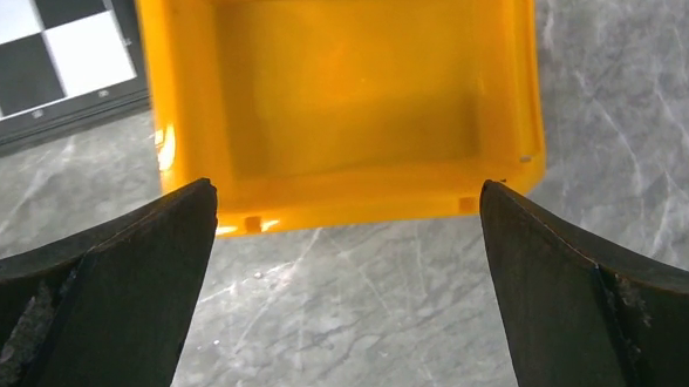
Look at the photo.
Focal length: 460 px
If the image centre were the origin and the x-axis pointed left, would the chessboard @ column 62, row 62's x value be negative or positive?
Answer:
Positive
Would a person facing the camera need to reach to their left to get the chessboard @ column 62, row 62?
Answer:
No
